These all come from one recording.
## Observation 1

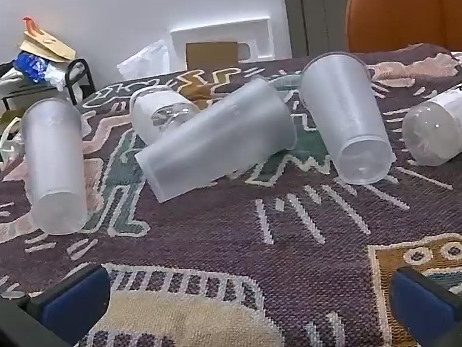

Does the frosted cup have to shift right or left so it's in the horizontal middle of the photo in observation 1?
left
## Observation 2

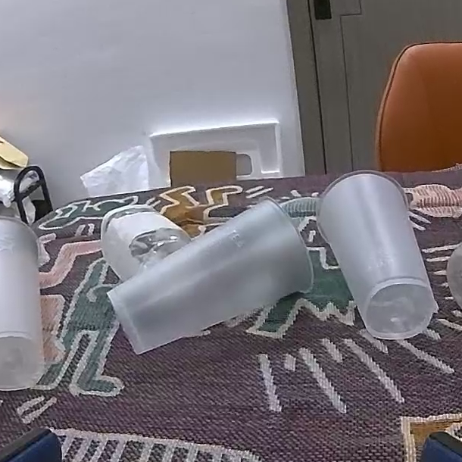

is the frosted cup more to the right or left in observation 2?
right
